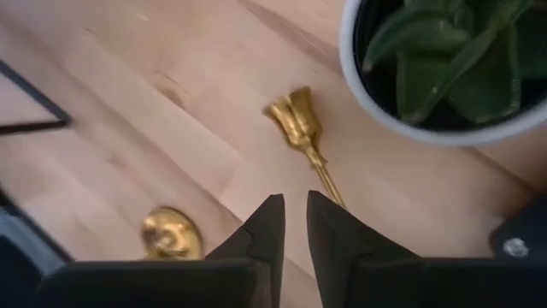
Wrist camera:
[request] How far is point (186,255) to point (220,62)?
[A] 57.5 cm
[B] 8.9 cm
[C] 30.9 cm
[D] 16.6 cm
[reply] D
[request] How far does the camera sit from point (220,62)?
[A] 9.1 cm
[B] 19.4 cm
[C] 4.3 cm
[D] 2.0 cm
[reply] B
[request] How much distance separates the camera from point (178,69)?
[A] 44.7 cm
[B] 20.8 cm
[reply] B
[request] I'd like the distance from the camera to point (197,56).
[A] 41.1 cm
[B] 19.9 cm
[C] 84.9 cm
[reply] B
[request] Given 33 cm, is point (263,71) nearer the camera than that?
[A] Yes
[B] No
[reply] A
